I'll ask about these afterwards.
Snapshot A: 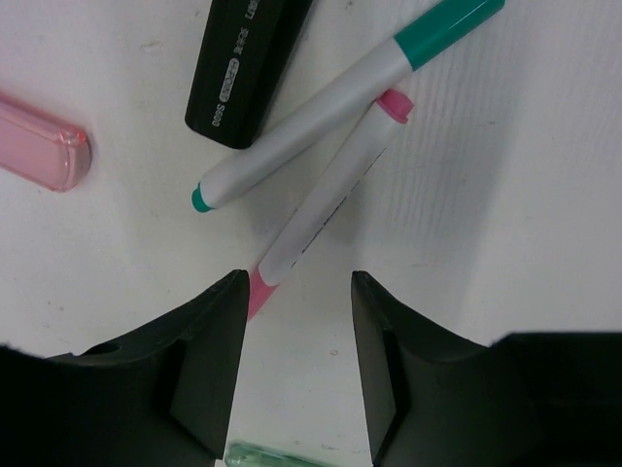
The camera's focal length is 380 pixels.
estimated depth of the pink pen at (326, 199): 15.2 centimeters
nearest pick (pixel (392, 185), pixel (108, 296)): pixel (392, 185)
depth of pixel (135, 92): 13.4 centimeters
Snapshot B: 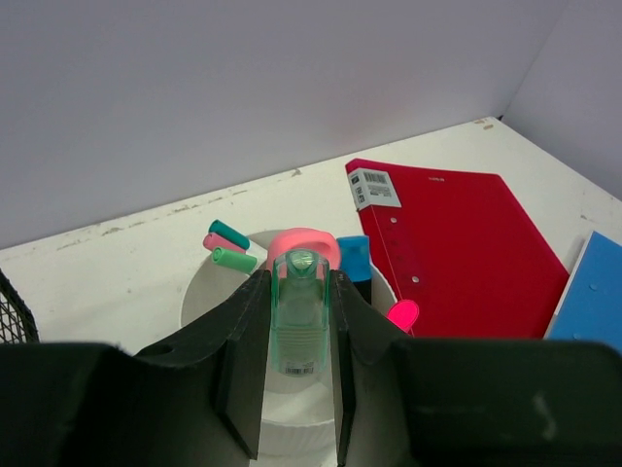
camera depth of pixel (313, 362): 14.2 centimeters
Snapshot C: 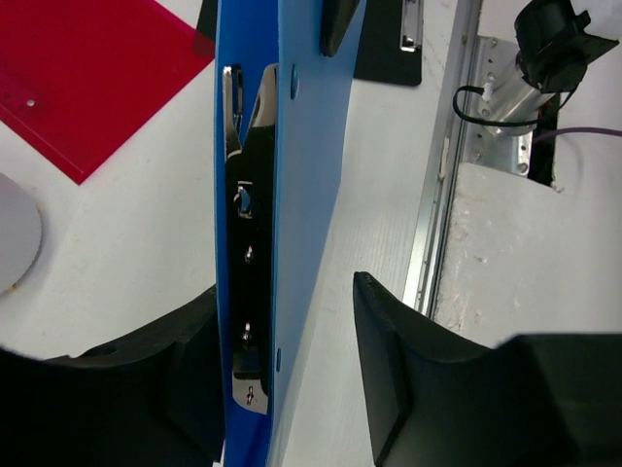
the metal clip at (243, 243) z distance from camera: 9.3 centimeters
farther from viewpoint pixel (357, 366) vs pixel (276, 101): pixel (357, 366)
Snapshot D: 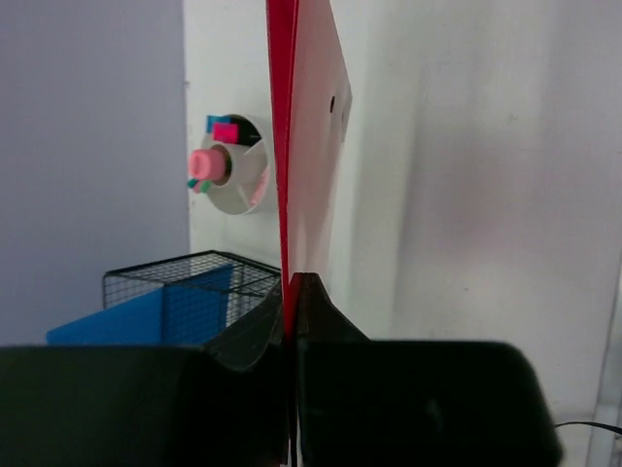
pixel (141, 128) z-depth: 67.1 centimeters
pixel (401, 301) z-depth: 52.6 centimeters
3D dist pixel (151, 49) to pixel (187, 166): 21.5 centimeters
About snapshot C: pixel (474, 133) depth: 49.0 centimeters
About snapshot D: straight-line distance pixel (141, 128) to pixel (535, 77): 60.7 centimeters
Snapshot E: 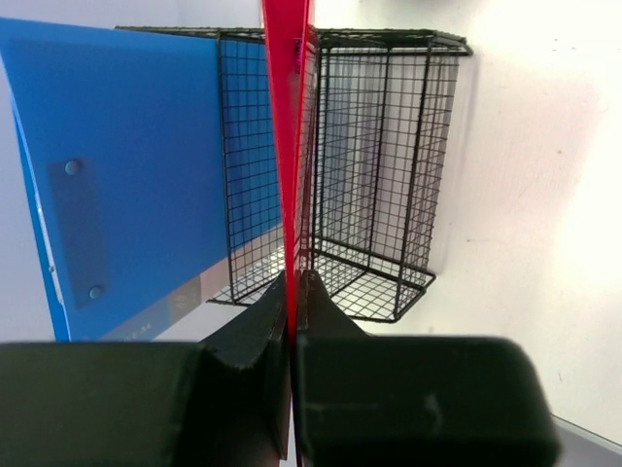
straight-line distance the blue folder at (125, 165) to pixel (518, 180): 34.8 centimeters
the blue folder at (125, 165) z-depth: 25.7 centimeters
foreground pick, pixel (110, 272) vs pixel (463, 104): pixel (110, 272)
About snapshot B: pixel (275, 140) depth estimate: 45.3 centimeters
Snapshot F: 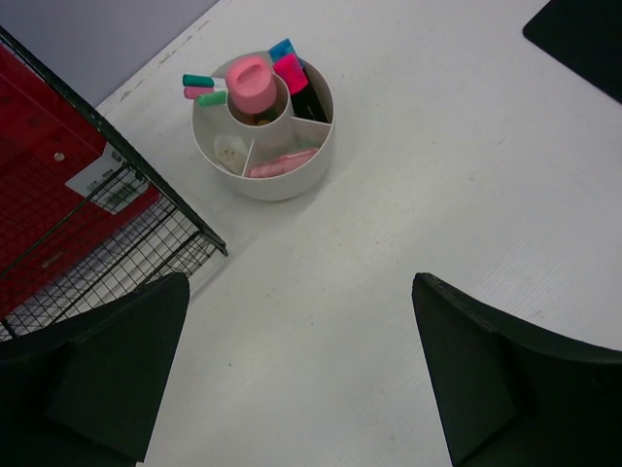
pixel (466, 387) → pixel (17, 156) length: 34.9 centimeters
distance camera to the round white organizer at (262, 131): 36.0 centimeters
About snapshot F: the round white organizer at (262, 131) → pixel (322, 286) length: 18.1 centimeters
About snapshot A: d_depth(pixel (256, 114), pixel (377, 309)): 2.6 centimeters
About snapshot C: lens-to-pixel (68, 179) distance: 43.6 centimeters
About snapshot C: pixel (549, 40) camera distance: 36.4 centimeters
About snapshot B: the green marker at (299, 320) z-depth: 13.6 centimeters
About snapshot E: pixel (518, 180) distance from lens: 37.0 centimeters
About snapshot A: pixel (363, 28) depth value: 11.9 centimeters
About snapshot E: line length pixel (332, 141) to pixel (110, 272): 31.0 centimeters
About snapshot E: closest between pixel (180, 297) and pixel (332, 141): pixel (180, 297)
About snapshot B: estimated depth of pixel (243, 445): 9.1 centimeters
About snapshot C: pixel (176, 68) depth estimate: 48.2 centimeters
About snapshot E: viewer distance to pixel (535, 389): 3.1 centimeters
